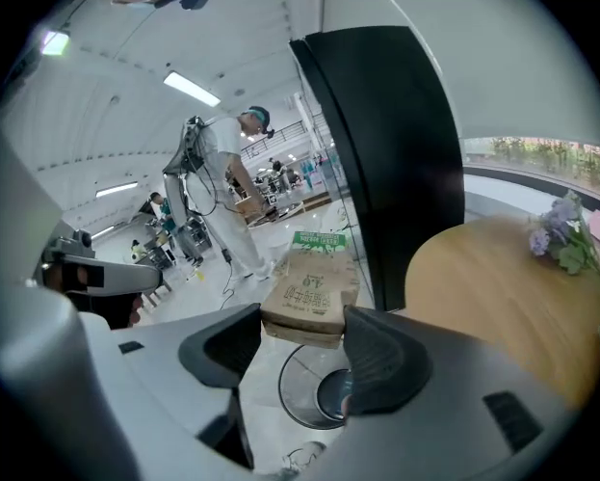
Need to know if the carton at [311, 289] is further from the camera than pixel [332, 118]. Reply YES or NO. NO
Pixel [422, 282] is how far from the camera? roughly 0.188 metres
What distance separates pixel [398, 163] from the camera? roughly 0.309 metres
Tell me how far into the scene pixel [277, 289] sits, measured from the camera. roughly 0.101 metres
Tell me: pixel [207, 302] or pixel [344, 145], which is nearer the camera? pixel [344, 145]
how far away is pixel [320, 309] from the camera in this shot roughly 0.090 metres
